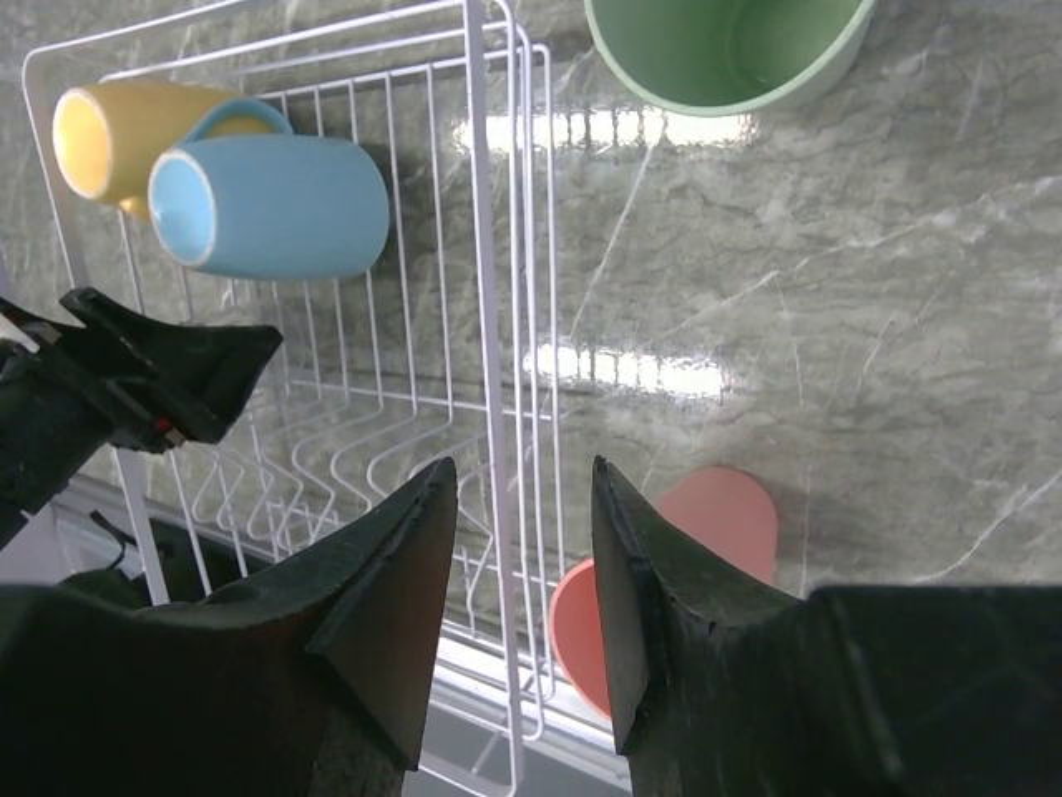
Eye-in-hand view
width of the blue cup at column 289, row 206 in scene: 121 mm
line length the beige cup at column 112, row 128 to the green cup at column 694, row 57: 297 mm
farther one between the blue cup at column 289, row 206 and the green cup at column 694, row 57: the blue cup
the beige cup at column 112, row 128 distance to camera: 337 mm
